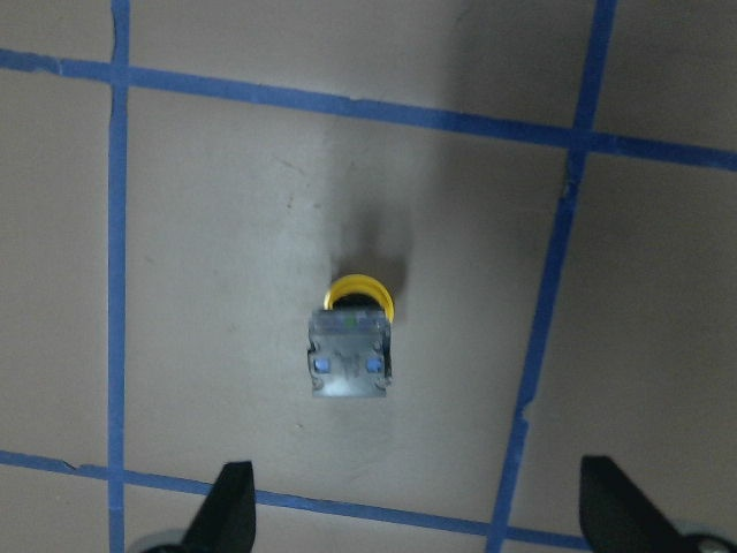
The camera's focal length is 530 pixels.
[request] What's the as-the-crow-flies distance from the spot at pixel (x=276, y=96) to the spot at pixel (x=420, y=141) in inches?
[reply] Roughly 3.1 in.
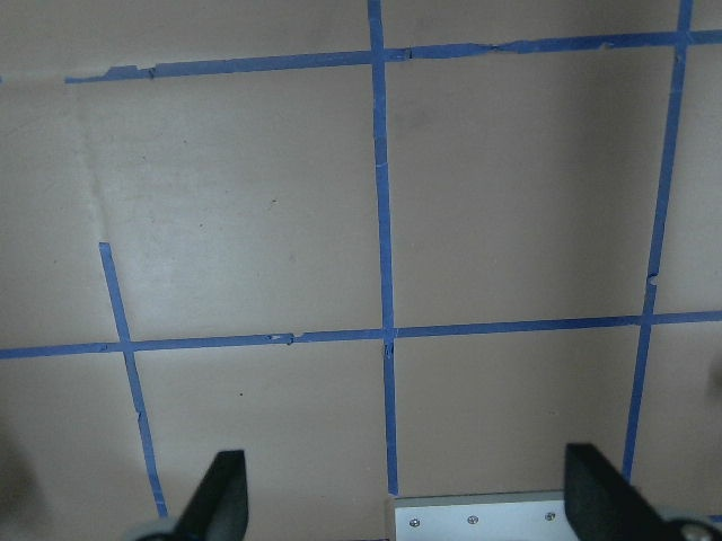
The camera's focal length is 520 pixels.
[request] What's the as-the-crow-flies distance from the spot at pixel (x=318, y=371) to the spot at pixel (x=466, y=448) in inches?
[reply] Roughly 6.8 in.
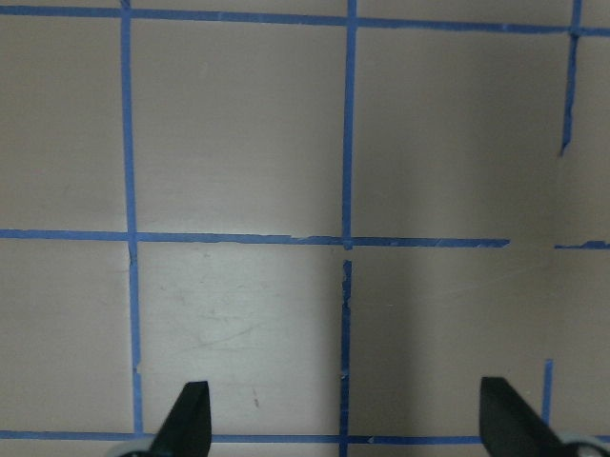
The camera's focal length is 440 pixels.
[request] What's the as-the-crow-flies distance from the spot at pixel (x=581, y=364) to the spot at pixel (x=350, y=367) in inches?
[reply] Roughly 10.9 in.
